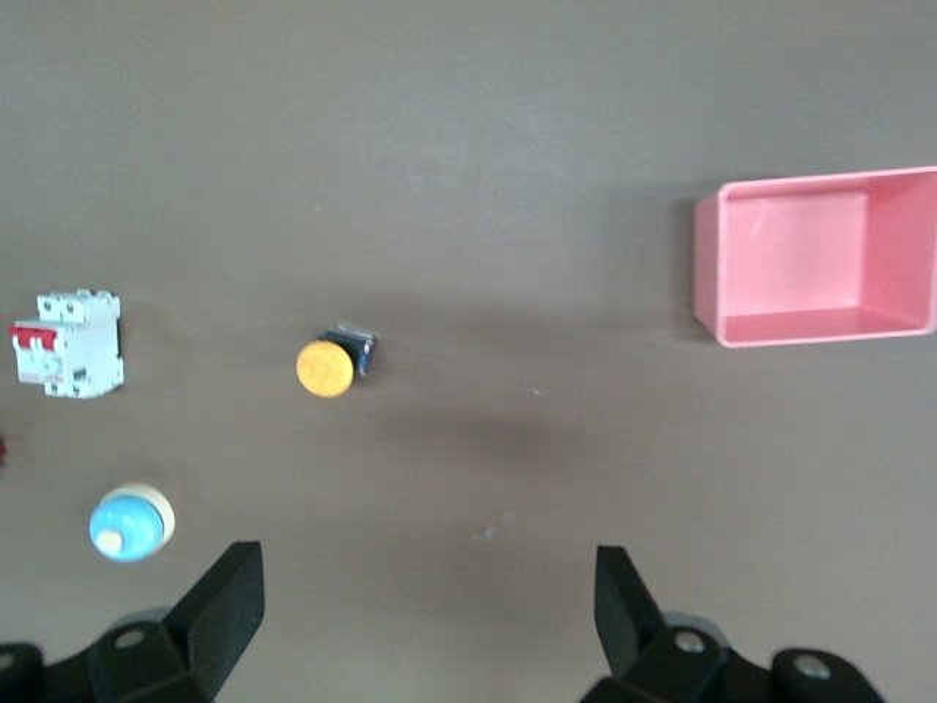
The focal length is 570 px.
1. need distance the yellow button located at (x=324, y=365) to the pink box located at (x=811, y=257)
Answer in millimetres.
377
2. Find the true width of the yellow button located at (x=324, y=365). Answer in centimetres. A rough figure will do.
4
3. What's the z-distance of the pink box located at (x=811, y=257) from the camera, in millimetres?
434
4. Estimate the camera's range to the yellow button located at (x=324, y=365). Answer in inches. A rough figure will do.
16
